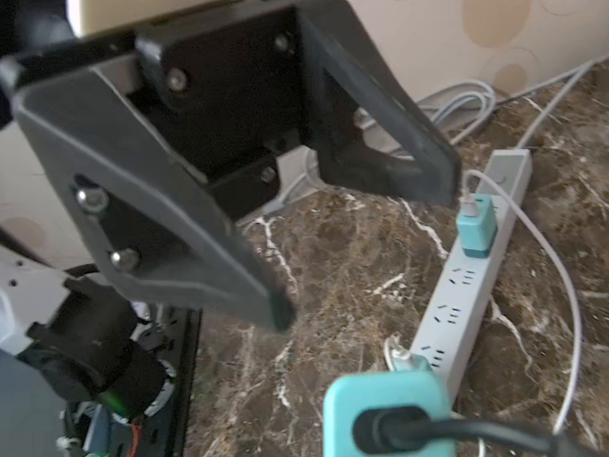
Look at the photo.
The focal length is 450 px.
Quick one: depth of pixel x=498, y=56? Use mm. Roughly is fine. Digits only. 656
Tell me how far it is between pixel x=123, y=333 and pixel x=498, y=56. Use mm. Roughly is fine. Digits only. 606
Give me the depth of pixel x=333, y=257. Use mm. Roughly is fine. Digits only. 566
